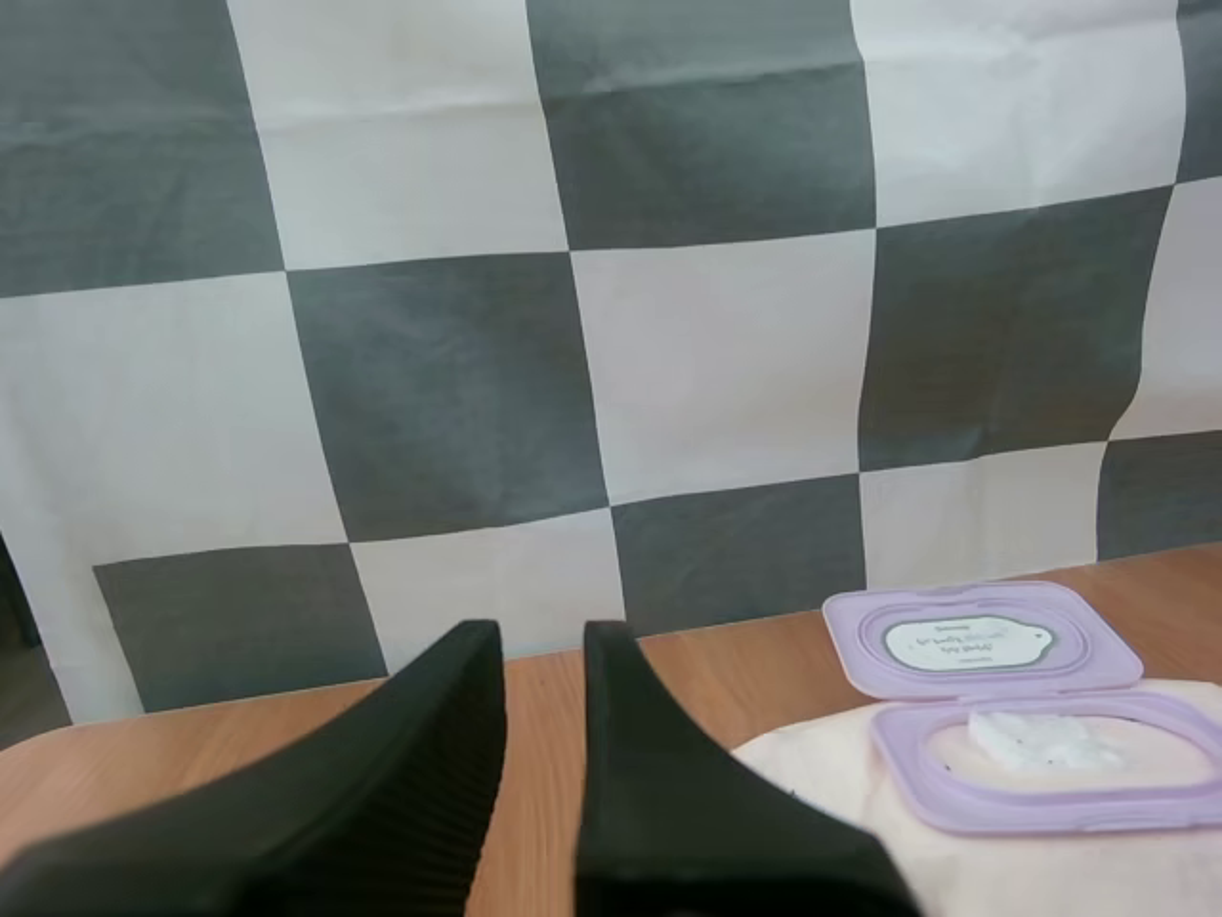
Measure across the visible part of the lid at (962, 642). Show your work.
Actual size ≈ 10.9 cm
Opposite edges: (837, 650), (1113, 633)
Size in pixels = √((1113 − 837)² + (650 − 633)²) = 277 px
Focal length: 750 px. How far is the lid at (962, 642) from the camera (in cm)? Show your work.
Distance = focal length × actual size ÷ size in pixels = 750 × 10.9 ÷ 277 = 29.5 cm
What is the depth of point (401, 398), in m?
0.406
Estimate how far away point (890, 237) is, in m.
0.367
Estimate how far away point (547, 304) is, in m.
0.398
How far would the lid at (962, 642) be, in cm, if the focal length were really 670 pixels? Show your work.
Distance = focal length × actual size ÷ size in pixels = 670 × 10.9 ÷ 277 = 26.4 cm
